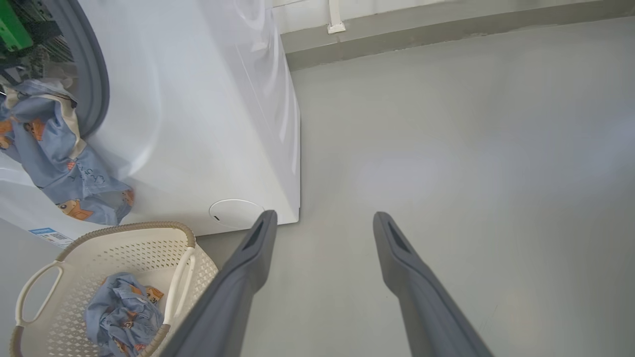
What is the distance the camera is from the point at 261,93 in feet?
1.195

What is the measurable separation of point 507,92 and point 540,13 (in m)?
0.527

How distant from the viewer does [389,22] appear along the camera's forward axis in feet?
3.134

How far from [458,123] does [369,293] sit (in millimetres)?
499

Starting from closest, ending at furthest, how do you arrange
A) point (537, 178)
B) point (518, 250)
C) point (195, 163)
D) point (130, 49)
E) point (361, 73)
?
point (130, 49) → point (195, 163) → point (518, 250) → point (537, 178) → point (361, 73)

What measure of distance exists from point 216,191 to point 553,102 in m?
0.863

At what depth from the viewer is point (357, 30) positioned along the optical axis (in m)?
0.950

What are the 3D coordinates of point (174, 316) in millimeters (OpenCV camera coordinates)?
(-184, 178, 307)

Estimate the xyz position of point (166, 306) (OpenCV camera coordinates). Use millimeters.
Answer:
(-194, 166, 308)

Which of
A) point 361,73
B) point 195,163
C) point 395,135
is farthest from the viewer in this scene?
point 361,73

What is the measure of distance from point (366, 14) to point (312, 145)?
2.396 feet

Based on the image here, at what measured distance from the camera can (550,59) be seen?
0.744 m

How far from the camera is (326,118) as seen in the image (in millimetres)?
755

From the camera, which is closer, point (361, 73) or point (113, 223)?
point (113, 223)

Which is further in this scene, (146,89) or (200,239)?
(200,239)

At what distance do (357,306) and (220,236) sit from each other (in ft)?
1.086

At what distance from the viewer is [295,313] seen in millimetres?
420

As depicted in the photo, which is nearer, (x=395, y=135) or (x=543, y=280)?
(x=543, y=280)

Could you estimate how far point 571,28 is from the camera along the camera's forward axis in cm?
84.4

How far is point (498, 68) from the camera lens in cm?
76.2

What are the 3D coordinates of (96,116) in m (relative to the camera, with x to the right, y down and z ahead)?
(-0.293, -0.082, 0.313)

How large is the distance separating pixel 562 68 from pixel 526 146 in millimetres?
407

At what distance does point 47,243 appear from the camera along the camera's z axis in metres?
0.580
